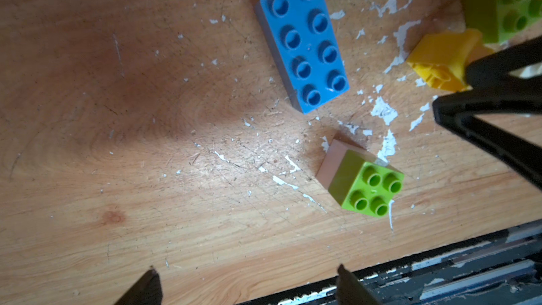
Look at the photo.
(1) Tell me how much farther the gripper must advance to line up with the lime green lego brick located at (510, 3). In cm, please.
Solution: 8.9
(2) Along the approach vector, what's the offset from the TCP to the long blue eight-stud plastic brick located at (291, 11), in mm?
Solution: 74
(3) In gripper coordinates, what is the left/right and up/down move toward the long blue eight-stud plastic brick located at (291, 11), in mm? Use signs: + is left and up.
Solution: (-24, 96)
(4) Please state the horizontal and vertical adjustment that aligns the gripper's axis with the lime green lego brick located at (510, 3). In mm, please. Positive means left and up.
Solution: (-152, 102)
